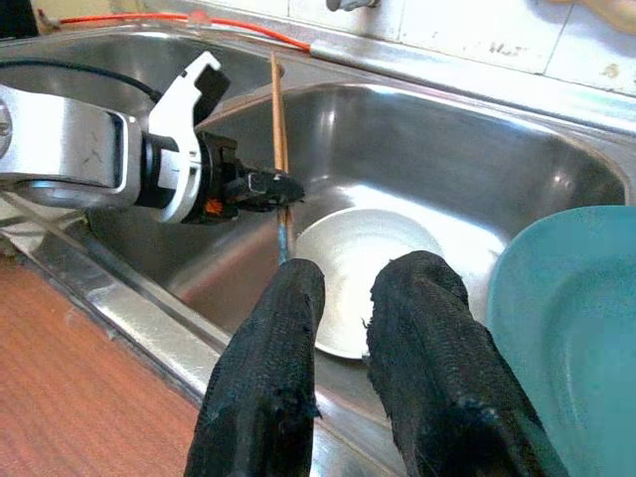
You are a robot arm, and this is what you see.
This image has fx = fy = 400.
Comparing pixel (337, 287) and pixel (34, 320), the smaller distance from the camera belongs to pixel (34, 320).
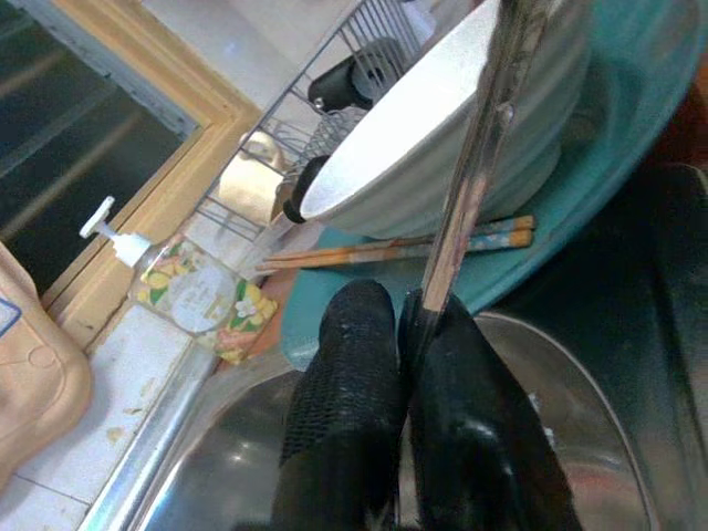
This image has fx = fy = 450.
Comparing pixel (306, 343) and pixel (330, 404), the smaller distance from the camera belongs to pixel (330, 404).
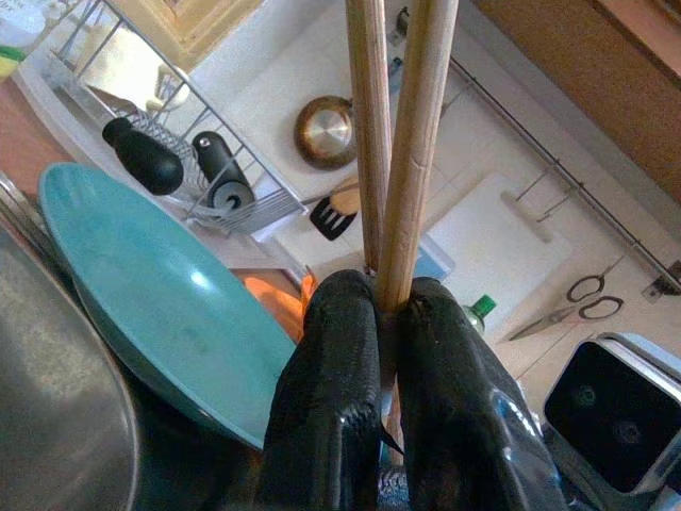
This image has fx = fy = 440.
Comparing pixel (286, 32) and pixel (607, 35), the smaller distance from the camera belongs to pixel (607, 35).
